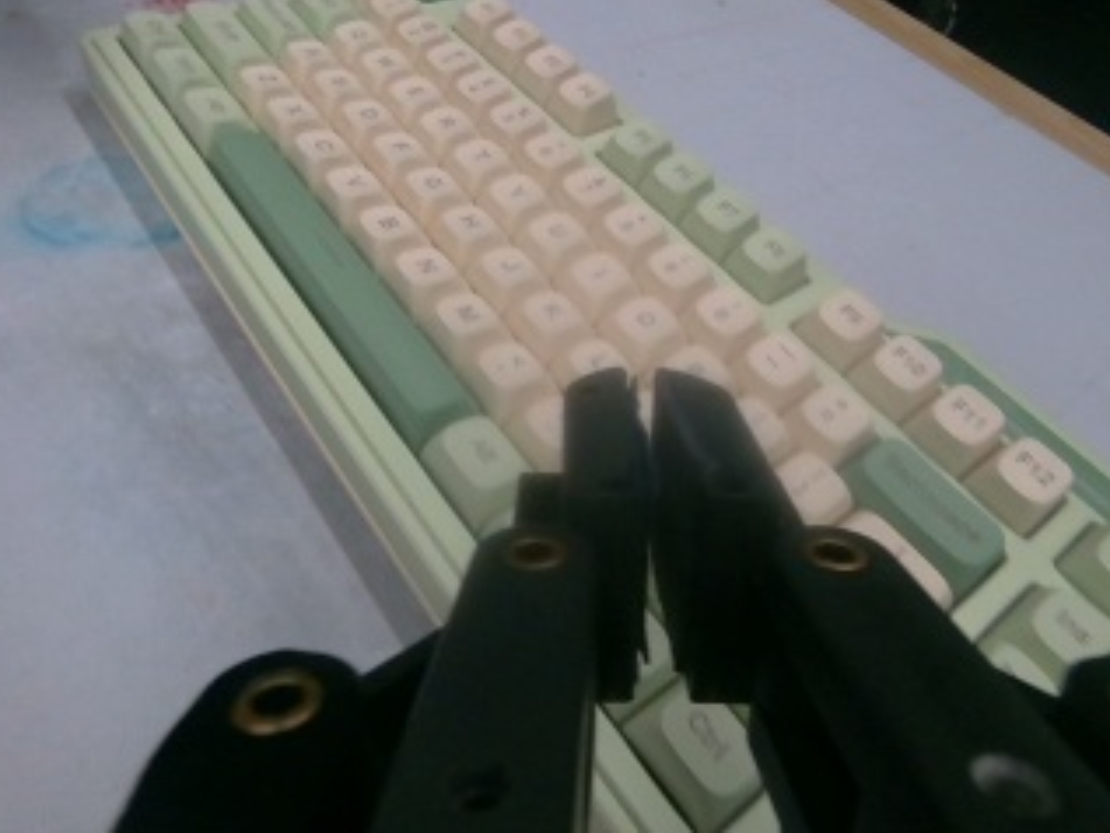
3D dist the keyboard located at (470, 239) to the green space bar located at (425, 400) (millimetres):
54
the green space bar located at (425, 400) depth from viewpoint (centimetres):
16.7
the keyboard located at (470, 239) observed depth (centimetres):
20.0
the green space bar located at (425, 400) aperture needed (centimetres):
1.6
